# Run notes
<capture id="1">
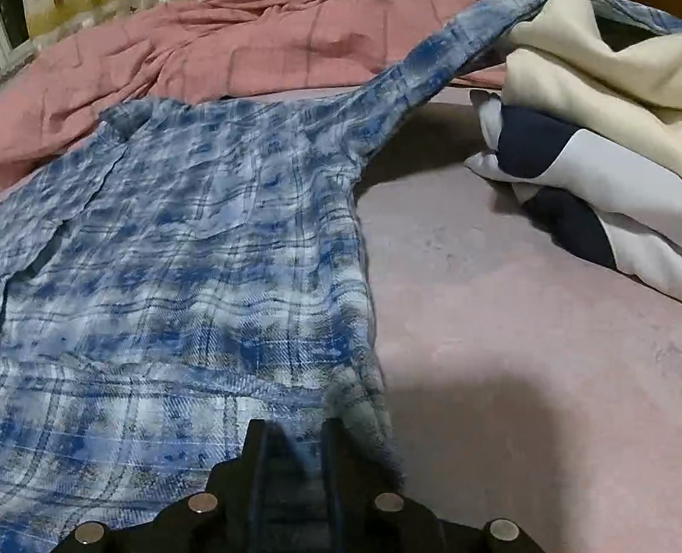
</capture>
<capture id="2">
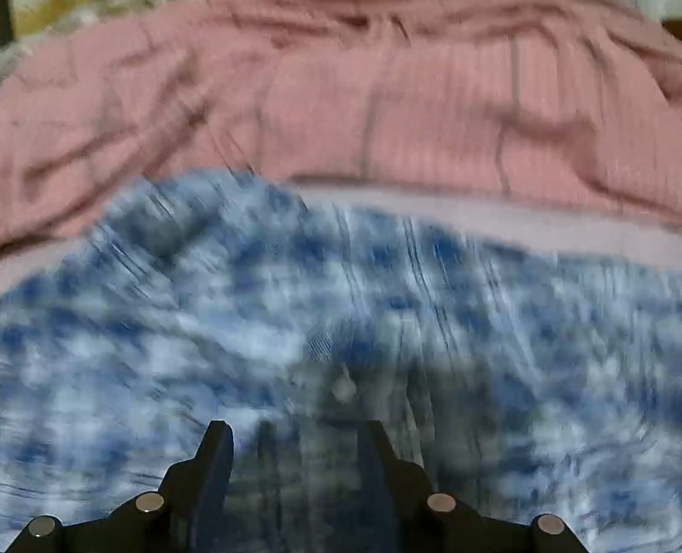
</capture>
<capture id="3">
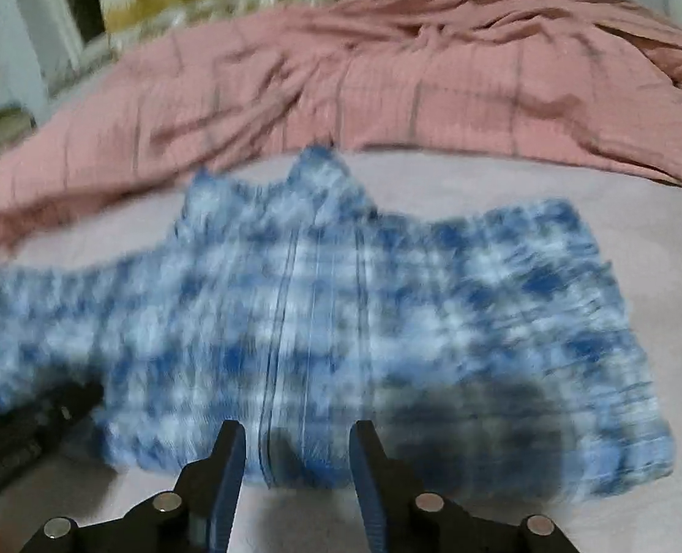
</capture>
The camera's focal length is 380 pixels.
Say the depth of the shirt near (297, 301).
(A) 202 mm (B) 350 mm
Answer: A
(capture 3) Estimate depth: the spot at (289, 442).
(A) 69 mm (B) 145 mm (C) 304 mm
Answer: B
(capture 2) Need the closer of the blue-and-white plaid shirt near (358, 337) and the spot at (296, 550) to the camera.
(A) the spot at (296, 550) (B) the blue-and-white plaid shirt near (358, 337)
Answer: A
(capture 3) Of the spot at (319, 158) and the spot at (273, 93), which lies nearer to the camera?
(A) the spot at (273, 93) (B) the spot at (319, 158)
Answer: B
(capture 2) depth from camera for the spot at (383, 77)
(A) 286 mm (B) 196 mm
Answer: A
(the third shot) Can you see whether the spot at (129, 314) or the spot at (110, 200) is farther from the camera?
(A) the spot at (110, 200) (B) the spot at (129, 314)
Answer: A
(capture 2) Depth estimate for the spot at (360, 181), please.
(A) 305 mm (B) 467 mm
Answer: A
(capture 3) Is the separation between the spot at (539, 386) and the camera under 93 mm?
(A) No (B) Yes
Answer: A
